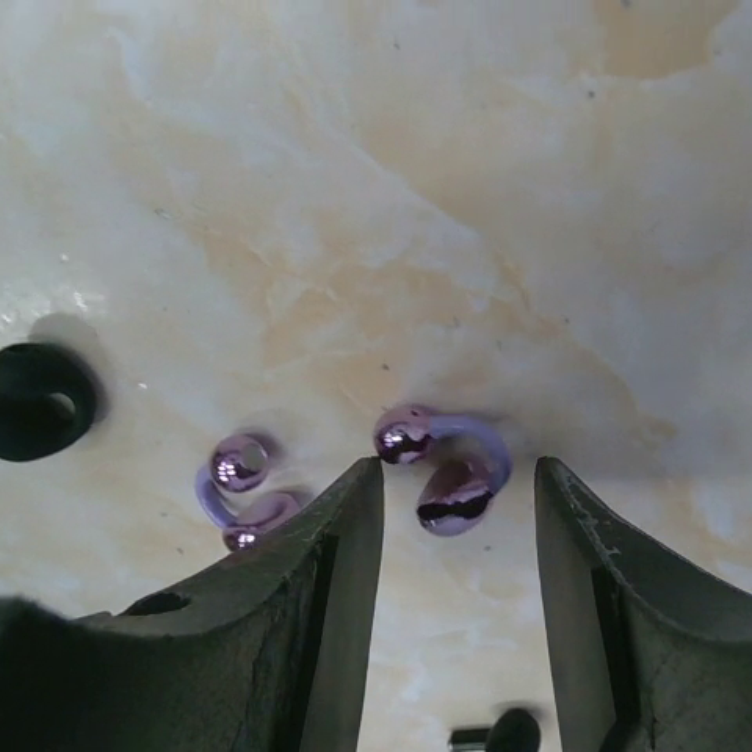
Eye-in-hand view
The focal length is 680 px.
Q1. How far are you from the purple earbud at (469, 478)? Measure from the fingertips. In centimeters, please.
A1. Around 0.3 cm, I'd say.

